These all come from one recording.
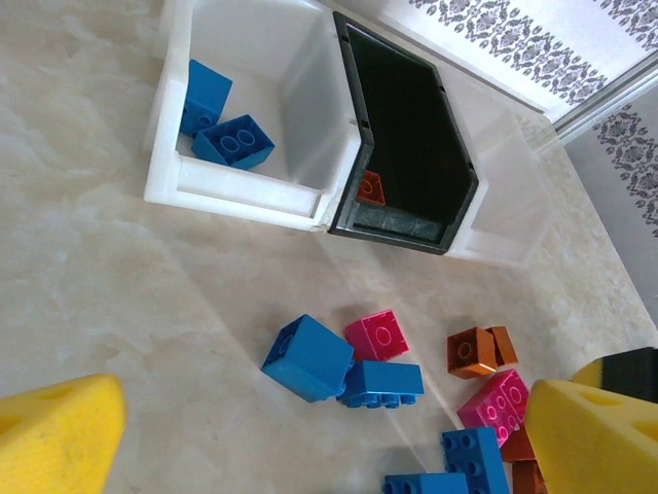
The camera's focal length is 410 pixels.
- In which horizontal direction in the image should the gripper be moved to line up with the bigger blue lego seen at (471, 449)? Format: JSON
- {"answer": "right"}
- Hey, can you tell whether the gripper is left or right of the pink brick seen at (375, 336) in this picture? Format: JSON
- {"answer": "left"}
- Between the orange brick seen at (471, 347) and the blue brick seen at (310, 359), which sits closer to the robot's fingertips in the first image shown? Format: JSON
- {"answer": "blue brick"}
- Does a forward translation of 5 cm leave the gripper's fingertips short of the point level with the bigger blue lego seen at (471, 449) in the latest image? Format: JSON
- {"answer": true}
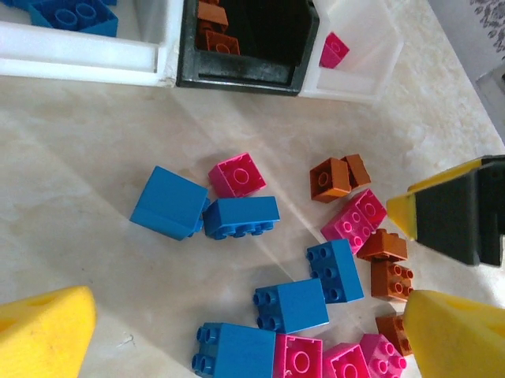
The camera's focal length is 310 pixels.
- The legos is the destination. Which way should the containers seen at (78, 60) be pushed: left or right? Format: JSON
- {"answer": "right"}
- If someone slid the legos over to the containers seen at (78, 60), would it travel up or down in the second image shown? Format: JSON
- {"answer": "up"}
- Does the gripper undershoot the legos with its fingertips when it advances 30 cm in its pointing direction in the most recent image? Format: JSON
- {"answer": false}
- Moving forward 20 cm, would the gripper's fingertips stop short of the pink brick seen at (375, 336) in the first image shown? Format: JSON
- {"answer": false}
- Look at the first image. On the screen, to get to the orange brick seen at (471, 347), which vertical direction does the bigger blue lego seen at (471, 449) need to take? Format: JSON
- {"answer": "up"}
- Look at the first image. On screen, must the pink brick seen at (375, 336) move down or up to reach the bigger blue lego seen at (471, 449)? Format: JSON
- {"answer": "down"}
